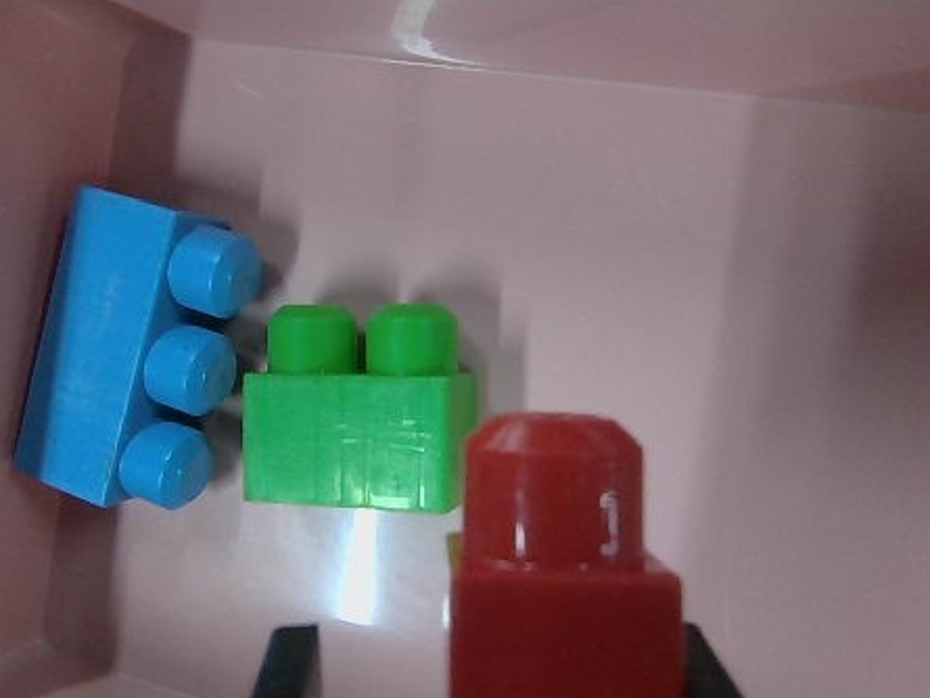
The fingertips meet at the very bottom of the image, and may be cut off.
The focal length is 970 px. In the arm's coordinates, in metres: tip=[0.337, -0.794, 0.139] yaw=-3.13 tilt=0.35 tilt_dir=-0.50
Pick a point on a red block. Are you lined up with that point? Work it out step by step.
Red block: pixel (567, 648)
Spot straight below the gripper: (483, 675)
Offset right in the image ≈ 0.017 m
Offset up in the image ≈ 0.010 m
Image right, in the arm's axes = (cos(yaw), sin(yaw)) = (cos(-3.13), sin(-3.13)) = (-1.000, -0.012)
Image up, in the arm's axes = (-sin(yaw), cos(yaw)) = (0.012, -1.000)
Move = offset right × image right + offset up × image up = 0.017 × (-1.000, -0.012) + 0.010 × (0.012, -1.000) = (-0.017, -0.010) m
Target = tip + move = (0.337, -0.794) + (-0.017, -0.010) = (0.320, -0.804) m
Distance to move = √((-0.017)² + (-0.010)²) = 0.01972 m
Lined up (within 0.02 m)? 0.01972 < 0.02, so yes
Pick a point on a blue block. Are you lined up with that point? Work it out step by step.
Blue block: pixel (136, 362)
Spot straight below the gripper: (483, 675)
Offset right in the image ≈ -0.134 m
Offset up in the image ≈ 0.058 m
Image right, in the arm's axes = (cos(yaw), sin(yaw)) = (cos(-3.13), sin(-3.13)) = (-1.000, -0.012)
Image up, in the arm's axes = (-sin(yaw), cos(yaw)) = (0.012, -1.000)
Move = offset right × image right + offset up × image up = -0.134 × (-1.000, -0.012) + 0.058 × (0.012, -1.000) = (0.135, -0.056) m
Target = tip + move = (0.337, -0.794) + (0.135, -0.056) = (0.472, -0.850) m
Distance to move = √(0.135² + (-0.056)²) = 0.146 m
Lined up (within 0.02 m)? 0.146 ≥ 0.02, so no
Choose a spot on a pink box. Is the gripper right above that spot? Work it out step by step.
Pink box: pixel (730, 178)
Spot straight below the gripper: (483, 675)
Offset right in the image ≈ 0.042 m
Offset up in the image ≈ 0.104 m
Image right, in the arm's axes = (cos(yaw), sin(yaw)) = (cos(-3.13), sin(-3.13)) = (-1.000, -0.012)
Image up, in the arm's axes = (-sin(yaw), cos(yaw)) = (0.012, -1.000)
Move = offset right × image right + offset up × image up = 0.042 × (-1.000, -0.012) + 0.104 × (0.012, -1.000) = (-0.041, -0.105) m
Target = tip + move = (0.337, -0.794) + (-0.041, -0.105) = (0.296, -0.899) m
Distance to move = √((-0.041)² + (-0.105)²) = 0.113 m
Lined up (within 0.02 m)? 0.113 ≥ 0.02, so no
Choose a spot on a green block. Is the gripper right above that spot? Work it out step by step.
Green block: pixel (335, 439)
Spot straight below the gripper: (483, 675)
Offset right in the image ≈ -0.068 m
Offset up in the image ≈ 0.033 m
Image right, in the arm's axes = (cos(yaw), sin(yaw)) = (cos(-3.13), sin(-3.13)) = (-1.000, -0.012)
Image up, in the arm's axes = (-sin(yaw), cos(yaw)) = (0.012, -1.000)
Move = offset right × image right + offset up × image up = -0.068 × (-1.000, -0.012) + 0.033 × (0.012, -1.000) = (0.068, -0.032) m
Target = tip + move = (0.337, -0.794) + (0.068, -0.032) = (0.405, -0.826) m
Distance to move = √(0.068² + (-0.032)²) = 0.075 m
Lined up (within 0.02 m)? 0.075 ≥ 0.02, so no
